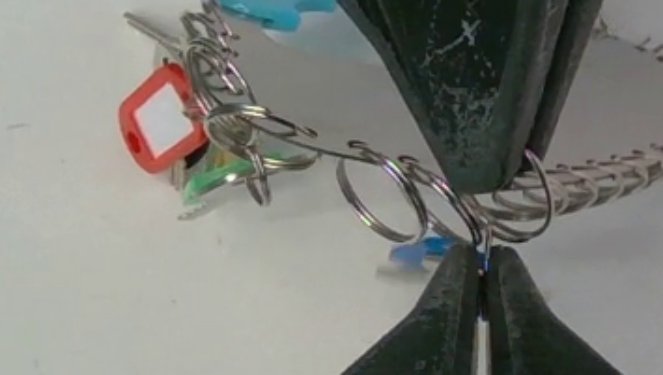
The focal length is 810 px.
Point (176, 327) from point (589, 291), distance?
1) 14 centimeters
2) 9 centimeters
1
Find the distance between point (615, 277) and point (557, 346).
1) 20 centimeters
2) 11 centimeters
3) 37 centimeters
1
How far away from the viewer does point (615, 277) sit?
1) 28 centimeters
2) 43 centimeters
1
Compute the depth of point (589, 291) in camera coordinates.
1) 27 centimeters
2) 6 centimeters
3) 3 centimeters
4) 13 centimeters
1
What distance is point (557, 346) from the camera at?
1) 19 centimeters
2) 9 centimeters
2
